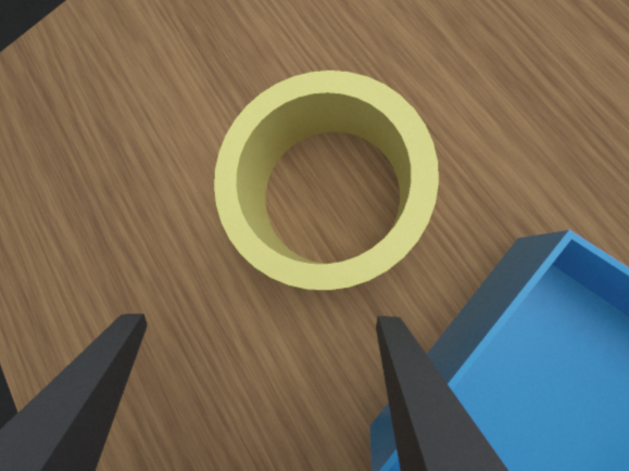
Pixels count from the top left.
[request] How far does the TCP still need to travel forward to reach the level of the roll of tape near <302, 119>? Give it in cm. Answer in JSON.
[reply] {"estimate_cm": 9.6}
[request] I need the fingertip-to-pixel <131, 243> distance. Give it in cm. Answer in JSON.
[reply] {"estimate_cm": 13.3}
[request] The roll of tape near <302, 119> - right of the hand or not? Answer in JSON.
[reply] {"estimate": true}
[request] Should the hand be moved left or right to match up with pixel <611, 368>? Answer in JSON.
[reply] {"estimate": "right"}
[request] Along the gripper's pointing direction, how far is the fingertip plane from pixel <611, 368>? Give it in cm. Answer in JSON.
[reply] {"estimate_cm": 1.6}
